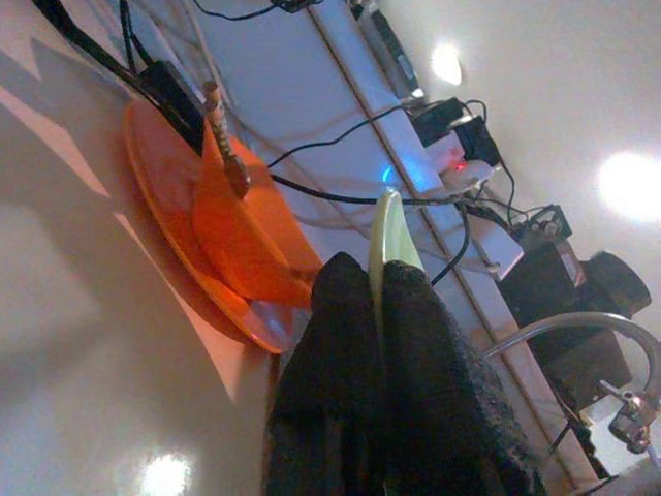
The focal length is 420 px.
1. I need to know if pixel (207, 431) is closer than 10 cm to the camera. Write 1 for yes and 0 for no.
0
2. Estimate the distance between the camera and pixel (245, 266). (in cm)
It's about 27.3 cm away.
3. Report the depth value at pixel (306, 45). (in cm)
The camera is 47.8 cm from pixel (306, 45).
4. Depth of pixel (3, 42) from the viewer (cm)?
It's roughly 22.4 cm from the lens.
5. Which is farther away in this picture, pixel (61, 392) or pixel (434, 184)?
Pixel (434, 184) lies farther out.
6. From where this photo was taken, how far away is pixel (344, 333) (cm)?
Somewhere near 6.6 cm.
